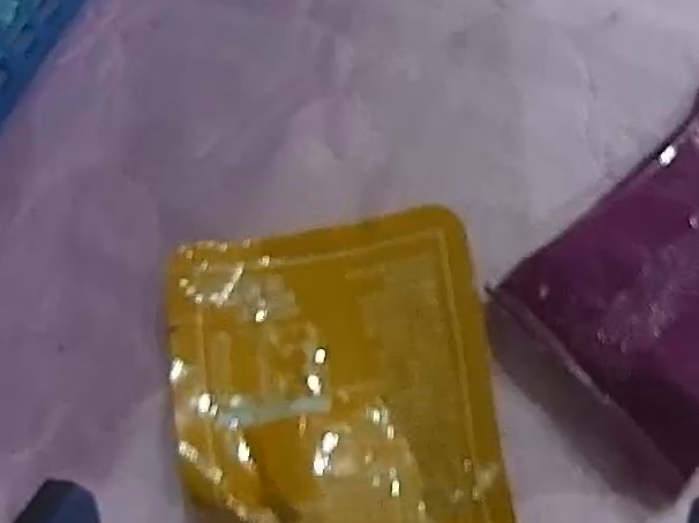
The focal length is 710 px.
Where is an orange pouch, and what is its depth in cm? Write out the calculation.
Pixel: (339, 451)
Endpoints: (183, 478), (496, 427)
Apparent size = √((496 - 183)² + (478 - 427)²) = 317 px
Actual size ≈ 5.7 cm
Distance = focal length · actual size / apparent size = 710 · 5.7 / 317 = 12.8 cm
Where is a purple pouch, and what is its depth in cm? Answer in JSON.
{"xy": [678, 289], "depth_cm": 12.2}
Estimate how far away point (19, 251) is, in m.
0.14
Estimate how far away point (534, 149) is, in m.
0.14
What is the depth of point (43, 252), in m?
0.14
